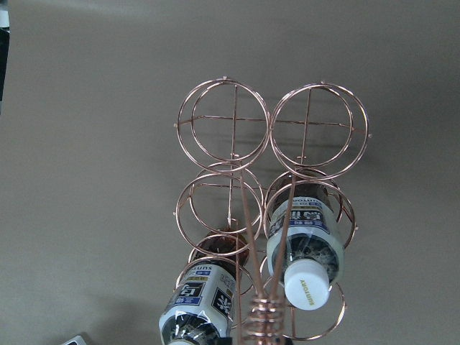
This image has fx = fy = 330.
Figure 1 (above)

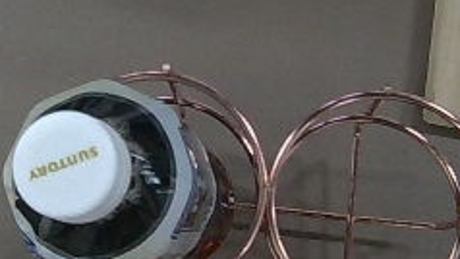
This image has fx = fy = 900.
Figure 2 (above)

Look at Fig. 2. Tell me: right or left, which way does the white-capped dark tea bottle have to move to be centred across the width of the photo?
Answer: right
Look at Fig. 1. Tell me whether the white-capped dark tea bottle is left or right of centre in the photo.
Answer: right
